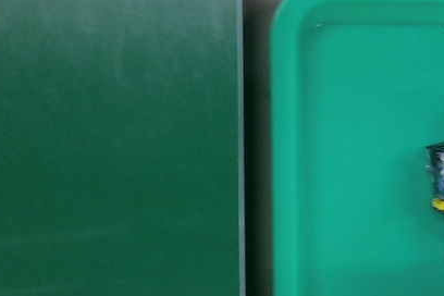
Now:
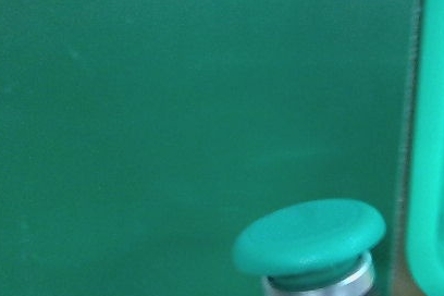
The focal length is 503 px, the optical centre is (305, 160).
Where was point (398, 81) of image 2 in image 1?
[233, 273]
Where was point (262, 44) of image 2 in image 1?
[133, 256]
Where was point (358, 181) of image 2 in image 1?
out of view
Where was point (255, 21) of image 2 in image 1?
[127, 242]
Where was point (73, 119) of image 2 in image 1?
out of view
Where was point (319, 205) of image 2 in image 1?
out of view
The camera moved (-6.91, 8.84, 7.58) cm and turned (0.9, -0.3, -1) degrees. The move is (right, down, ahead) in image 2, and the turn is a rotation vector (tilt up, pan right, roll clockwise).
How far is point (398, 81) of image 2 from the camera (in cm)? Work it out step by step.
In image 1: (233, 273)
Lens distortion: small
Without the rotation = (233, 273) rotated by (-0.9, 0.3, 1) degrees = (233, 280)
Shift in y = 280 - 81 = 199 px
Pixels from centre = 280 - 160 = 120 px
Depth = (focal length · move down - pixels from centre · move ahead) / shift = (503 · 8.84 - 120 · 7.58) / 199 = (4446.52 - 909.6) / 199 = 3536.92 / 199 = 17.8 cm
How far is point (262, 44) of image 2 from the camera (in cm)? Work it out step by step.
In image 1: (133, 256)
Lens distortion: small
Without the rotation = (133, 256) rotated by (-0.9, 0.3, 1) degrees = (134, 261)
Shift in y = 261 - 44 = 217 px
Pixels from centre = 261 - 160 = 101 px
Depth = (focal length · move down - pixels from centre · move ahead) / shift = (503 · 8.84 - 101 · 7.58) / 217 = (4446.52 - 765.58) / 217 = 3680.94 / 217 = 17.0 cm
